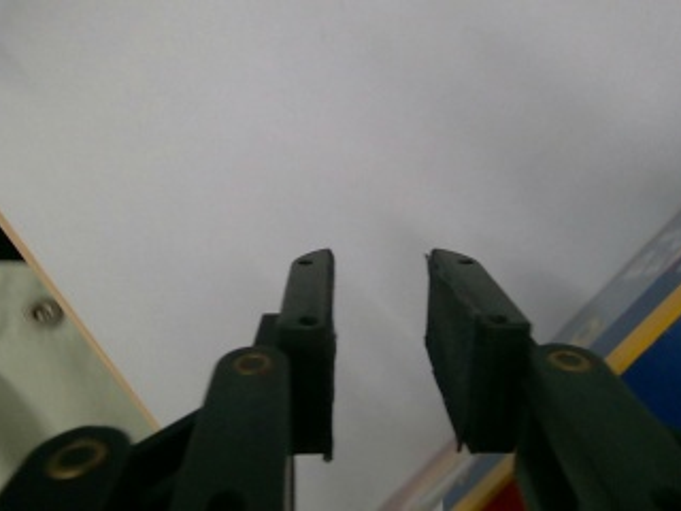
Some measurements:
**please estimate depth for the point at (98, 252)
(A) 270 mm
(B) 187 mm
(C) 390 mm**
(B) 187 mm

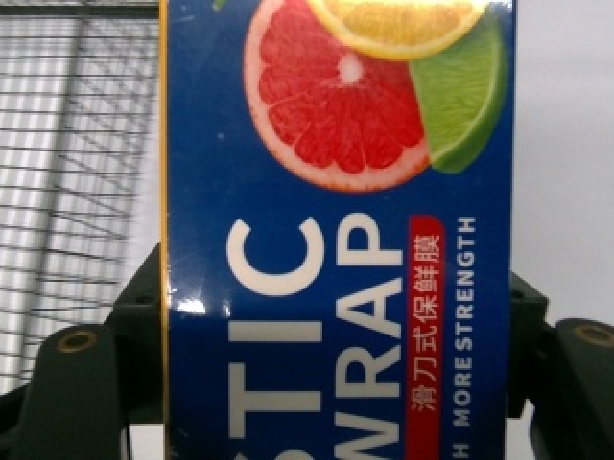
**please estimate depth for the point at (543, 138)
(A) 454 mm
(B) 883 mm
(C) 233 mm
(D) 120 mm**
(C) 233 mm

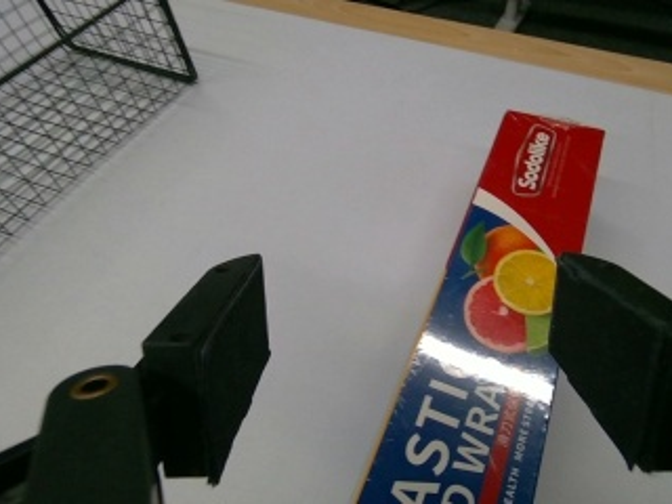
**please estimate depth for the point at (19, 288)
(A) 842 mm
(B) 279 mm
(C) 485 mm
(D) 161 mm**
(B) 279 mm

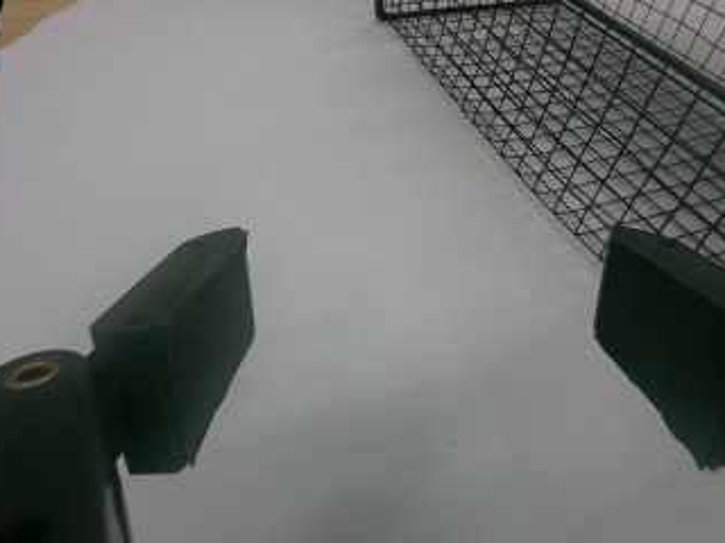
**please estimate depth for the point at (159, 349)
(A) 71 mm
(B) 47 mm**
(A) 71 mm

